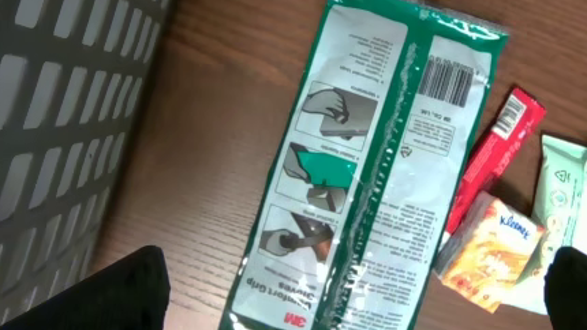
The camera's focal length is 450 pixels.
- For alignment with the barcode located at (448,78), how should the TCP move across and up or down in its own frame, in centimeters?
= 6.8 to the right, 4.9 down
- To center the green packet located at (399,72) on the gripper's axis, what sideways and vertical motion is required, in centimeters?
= 3.2 to the right, 4.5 down
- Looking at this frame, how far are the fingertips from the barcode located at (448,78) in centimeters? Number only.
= 25.0
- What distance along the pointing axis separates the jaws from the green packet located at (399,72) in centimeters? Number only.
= 23.5
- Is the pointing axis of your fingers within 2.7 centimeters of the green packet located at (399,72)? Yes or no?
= No
